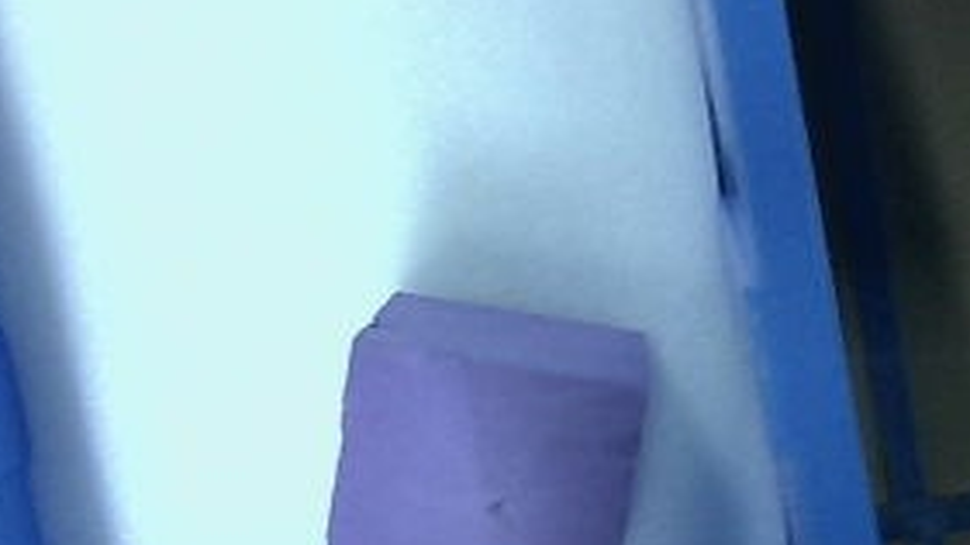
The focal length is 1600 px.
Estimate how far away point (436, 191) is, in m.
0.37
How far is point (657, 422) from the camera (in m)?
0.37
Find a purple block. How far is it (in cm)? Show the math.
Position in the image: (478, 488)
Endpoints: (340, 461), (634, 502)
Span in the image = sqrt((634 - 340)^2 + (502 - 461)^2) = 297 px
Real span: about 5.9 cm
Depth = focal length * real span / span in the image = 1600 * 5.9 / 297 = 31.8 cm
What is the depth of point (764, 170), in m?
0.26
